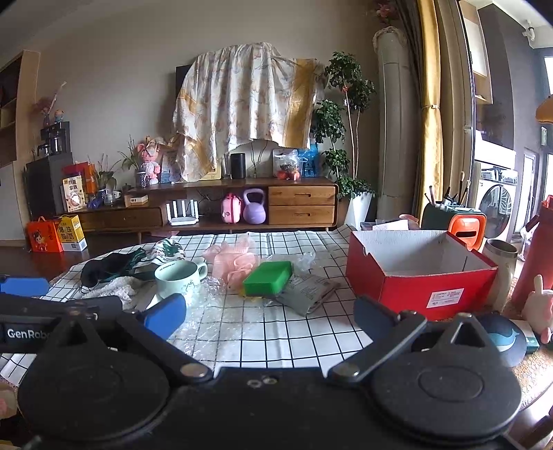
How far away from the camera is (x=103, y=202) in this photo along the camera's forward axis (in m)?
2.001

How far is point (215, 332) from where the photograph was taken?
412 mm

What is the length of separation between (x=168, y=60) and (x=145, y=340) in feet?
8.163

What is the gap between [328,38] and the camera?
171.8cm

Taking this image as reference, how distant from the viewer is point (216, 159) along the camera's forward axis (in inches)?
78.60

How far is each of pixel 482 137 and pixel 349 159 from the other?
1167mm

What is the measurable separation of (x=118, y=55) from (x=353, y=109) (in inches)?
88.79

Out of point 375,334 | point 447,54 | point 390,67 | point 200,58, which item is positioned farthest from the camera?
point 200,58

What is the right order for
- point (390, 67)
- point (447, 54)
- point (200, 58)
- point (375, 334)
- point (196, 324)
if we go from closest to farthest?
1. point (375, 334)
2. point (196, 324)
3. point (447, 54)
4. point (390, 67)
5. point (200, 58)

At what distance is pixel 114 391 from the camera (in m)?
0.043

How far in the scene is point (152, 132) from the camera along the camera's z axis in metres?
1.993

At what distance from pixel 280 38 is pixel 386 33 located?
0.891 meters

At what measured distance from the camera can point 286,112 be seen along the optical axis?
191.7cm

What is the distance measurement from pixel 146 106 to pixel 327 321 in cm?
232.5

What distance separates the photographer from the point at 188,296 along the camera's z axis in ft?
1.485

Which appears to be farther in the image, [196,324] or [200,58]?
[200,58]

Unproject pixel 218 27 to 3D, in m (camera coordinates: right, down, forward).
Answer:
(-0.456, -1.812, 1.676)

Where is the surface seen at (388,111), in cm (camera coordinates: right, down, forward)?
(90.2, -95.2, 166.7)

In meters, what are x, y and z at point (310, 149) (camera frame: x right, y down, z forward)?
(0.332, -0.716, 2.058)

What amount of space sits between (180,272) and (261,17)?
2276mm

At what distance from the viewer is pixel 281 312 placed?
1.537 ft

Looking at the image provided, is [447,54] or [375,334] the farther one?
[447,54]

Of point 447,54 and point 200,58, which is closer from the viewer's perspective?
point 447,54
